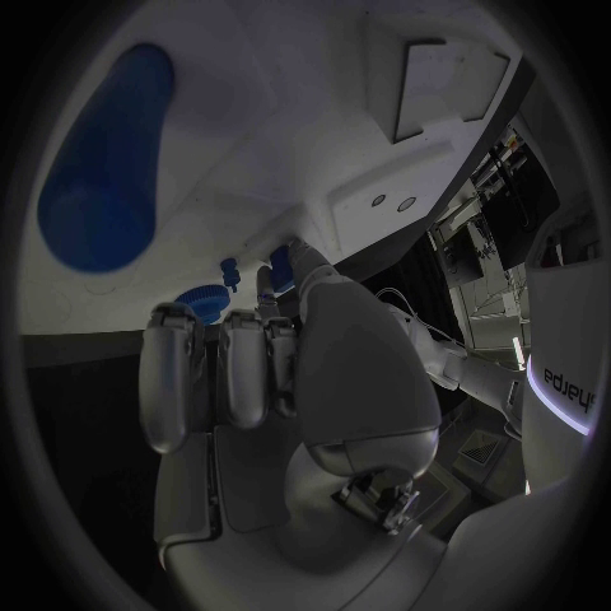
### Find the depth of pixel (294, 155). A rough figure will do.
Estimated at 72 millimeters.

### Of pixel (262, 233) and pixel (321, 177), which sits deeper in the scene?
Probably pixel (262, 233).

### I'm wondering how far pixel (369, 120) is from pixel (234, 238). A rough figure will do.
Somewhere around 101 millimeters.

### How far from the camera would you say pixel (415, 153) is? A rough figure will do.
The depth is 88 millimeters.

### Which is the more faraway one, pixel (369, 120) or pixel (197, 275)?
Pixel (197, 275) is the farther one.

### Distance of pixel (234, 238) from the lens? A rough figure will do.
It's about 111 millimeters away.

